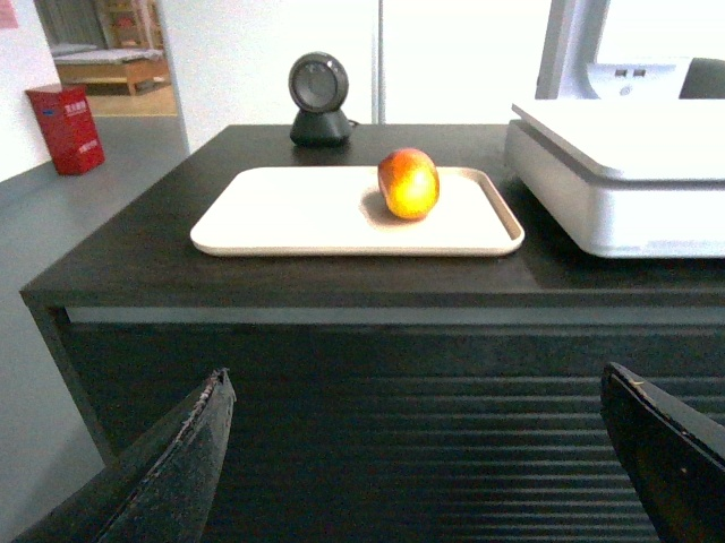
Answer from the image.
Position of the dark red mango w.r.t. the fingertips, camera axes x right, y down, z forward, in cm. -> [2.5, -11.6, 33.9]
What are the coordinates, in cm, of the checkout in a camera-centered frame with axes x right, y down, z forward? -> [-2.6, 0.2, 36.5]
